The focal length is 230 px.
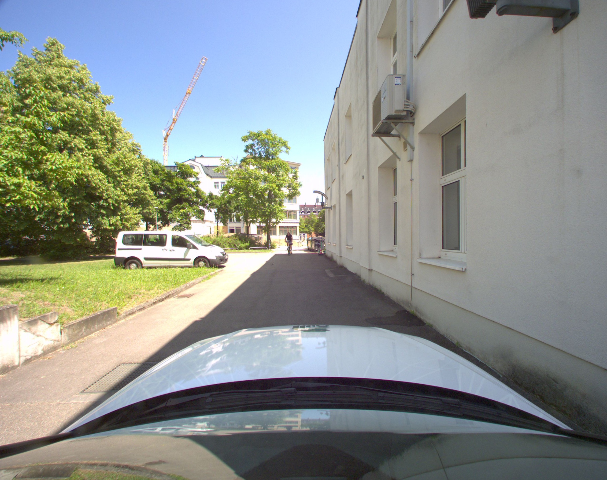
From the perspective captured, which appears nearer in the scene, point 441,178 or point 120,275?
point 441,178

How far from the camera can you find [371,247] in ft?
21.7

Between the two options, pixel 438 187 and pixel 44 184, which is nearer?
pixel 438 187

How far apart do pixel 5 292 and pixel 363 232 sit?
7.87 meters

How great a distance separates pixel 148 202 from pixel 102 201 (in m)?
8.44

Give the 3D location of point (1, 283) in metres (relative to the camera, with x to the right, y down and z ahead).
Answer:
(-6.74, 0.98, 5.00)

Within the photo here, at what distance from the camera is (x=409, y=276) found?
4.43 meters

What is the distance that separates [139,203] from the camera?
2299 cm

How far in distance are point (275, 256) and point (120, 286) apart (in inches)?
437

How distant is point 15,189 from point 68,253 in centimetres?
1411

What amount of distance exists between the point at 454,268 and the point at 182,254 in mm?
10933

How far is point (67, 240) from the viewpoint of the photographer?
14.1 m

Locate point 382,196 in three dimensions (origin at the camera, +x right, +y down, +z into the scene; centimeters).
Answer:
(205, -115, 621)

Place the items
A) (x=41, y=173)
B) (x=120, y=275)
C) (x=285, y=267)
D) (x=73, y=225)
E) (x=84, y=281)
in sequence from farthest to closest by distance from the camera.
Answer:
(x=73, y=225) → (x=285, y=267) → (x=120, y=275) → (x=84, y=281) → (x=41, y=173)

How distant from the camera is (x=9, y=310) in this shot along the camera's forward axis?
8.94 ft

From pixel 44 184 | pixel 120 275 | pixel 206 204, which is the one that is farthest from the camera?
pixel 206 204

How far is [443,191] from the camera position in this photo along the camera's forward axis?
4.23m

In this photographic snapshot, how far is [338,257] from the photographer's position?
38.1 feet

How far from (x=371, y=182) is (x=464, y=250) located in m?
4.03

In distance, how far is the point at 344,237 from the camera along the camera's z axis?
1040cm

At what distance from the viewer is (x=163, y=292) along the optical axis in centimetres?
615

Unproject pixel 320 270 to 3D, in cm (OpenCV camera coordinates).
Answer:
(56, 139, 1008)

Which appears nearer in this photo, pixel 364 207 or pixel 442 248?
pixel 442 248
